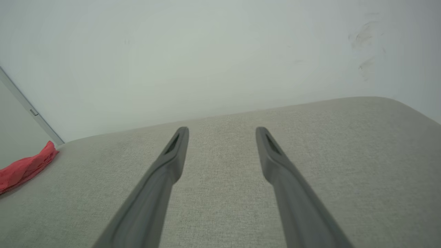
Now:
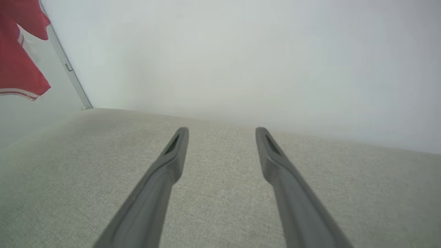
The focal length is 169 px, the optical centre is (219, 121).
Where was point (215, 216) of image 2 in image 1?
[181, 177]
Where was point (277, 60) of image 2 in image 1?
[215, 60]
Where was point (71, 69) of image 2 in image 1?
[37, 113]
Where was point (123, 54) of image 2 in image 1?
[84, 86]
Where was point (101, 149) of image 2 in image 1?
[84, 166]
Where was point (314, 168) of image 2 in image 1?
[250, 129]
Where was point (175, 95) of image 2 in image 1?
[141, 110]
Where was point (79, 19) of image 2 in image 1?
[35, 64]
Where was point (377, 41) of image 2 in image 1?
[281, 28]
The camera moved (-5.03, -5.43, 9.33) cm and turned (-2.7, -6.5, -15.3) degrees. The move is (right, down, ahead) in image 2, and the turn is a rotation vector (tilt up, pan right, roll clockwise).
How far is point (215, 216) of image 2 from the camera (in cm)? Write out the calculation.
Same point in image 1: (181, 177)
Lens distortion: small
With the camera's turn undone = (181, 177) rotated by (2.7, 6.5, 15.3) degrees = (189, 158)
Shift in y = 158 − 216 = -58 px
Pixels from centre = 158 − 121 = 37 px
Depth = (focal length × move down − pixels from centre × move ahead) ÷ shift = (169 × (-5.43) − 37 × 9.33) ÷ (-58) = (-917.67 − 345.21) ÷ (-58) = -1262.88 ÷ (-58) = 21.8 cm
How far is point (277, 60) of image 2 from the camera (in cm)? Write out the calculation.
Same point in image 1: (215, 60)
Lens distortion: small
With the camera's turn undone = (215, 60) rotated by (2.7, 6.5, 15.3) degrees = (252, 54)
Shift in x = 252 − 277 = -25 px
Pixels from centre = 252 − 219 = 33 px
Depth = (focal length × move right − pixels from centre × move ahead) ÷ shift = (169 × (-5.03) − 33 × 9.33) ÷ (-25) = (-850.07 − 307.89) ÷ (-25) = -1157.96 ÷ (-25) = 46.3 cm
